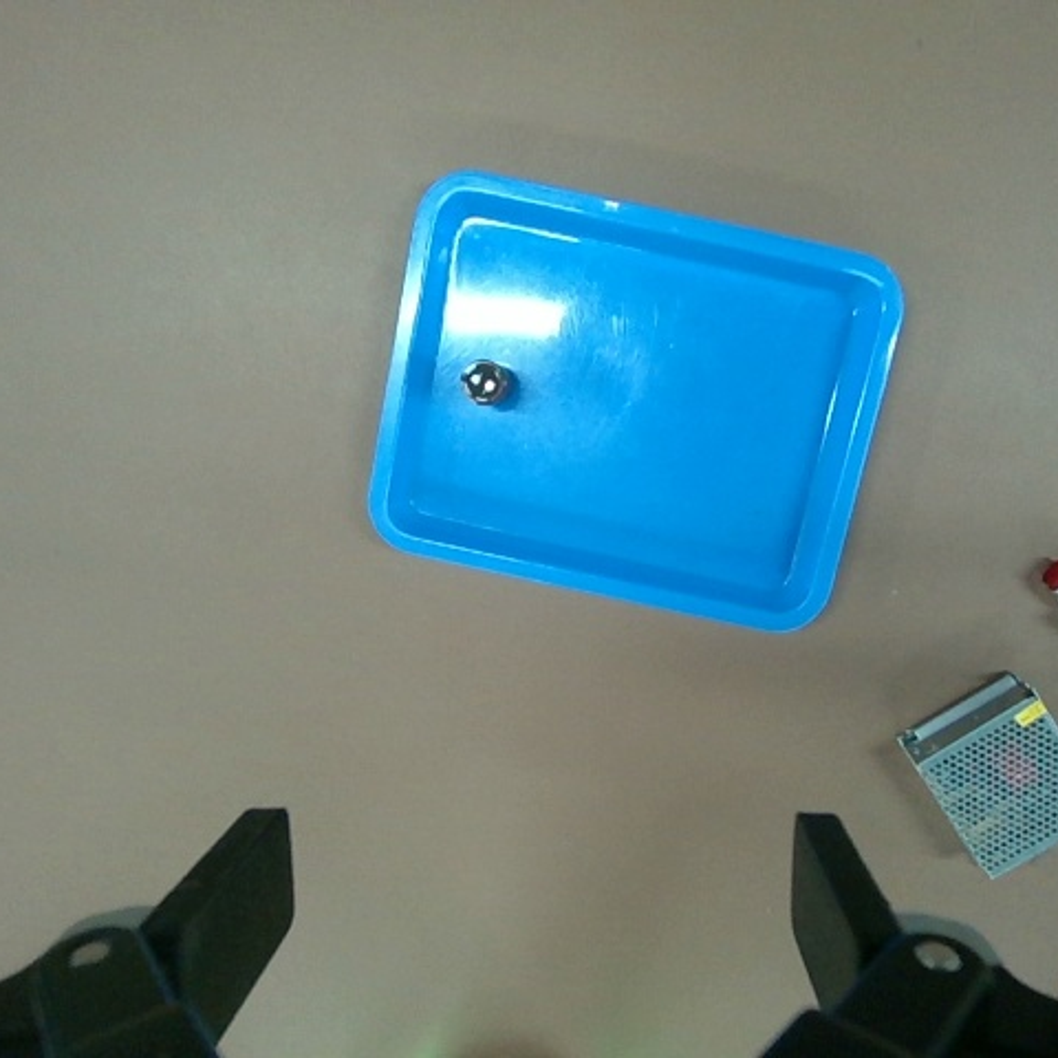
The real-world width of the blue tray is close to 0.331 m.
